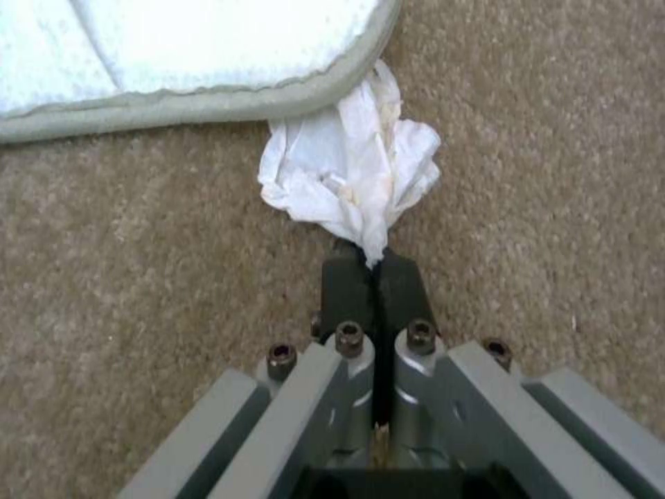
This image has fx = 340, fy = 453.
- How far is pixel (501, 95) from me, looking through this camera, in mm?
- Approx. 148mm.
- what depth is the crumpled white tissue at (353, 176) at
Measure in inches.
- Approx. 5.0in.
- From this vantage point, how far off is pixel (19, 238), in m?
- Approx. 0.121m.
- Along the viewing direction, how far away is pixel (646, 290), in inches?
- Approx. 5.0in.
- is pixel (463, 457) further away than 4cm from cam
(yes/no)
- Yes.
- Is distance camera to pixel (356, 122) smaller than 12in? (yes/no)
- Yes.
